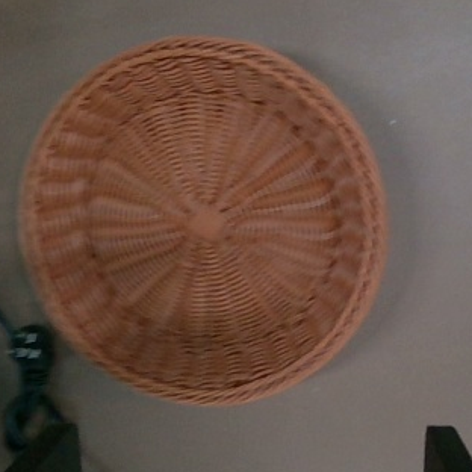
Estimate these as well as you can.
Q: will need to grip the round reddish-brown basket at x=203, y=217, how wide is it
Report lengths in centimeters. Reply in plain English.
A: 28.9 cm, roughly.
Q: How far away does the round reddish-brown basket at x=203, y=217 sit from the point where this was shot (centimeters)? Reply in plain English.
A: Around 50.4 cm.
